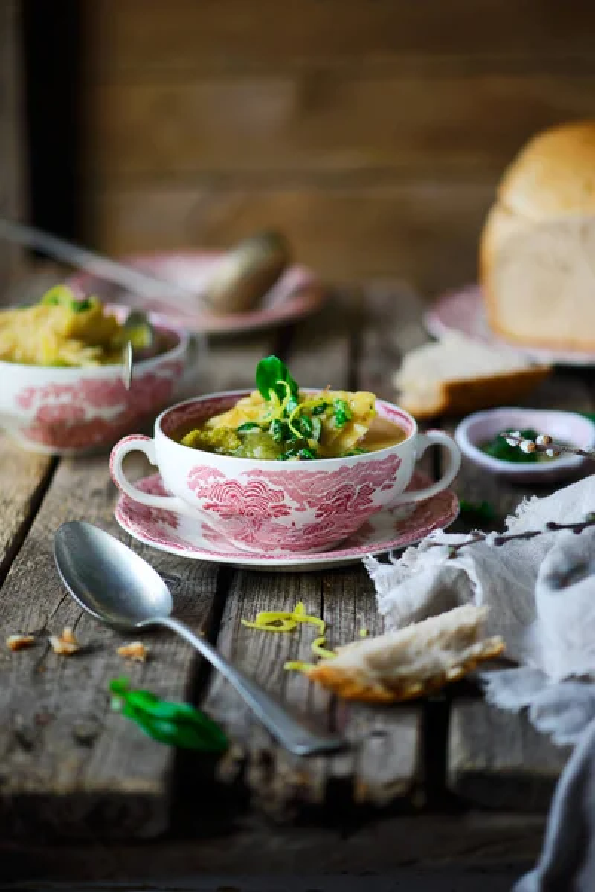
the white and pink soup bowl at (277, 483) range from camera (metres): 0.749
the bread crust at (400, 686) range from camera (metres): 0.672
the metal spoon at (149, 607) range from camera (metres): 0.727
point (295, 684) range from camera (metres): 0.688
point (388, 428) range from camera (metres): 0.817
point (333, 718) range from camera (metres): 0.665
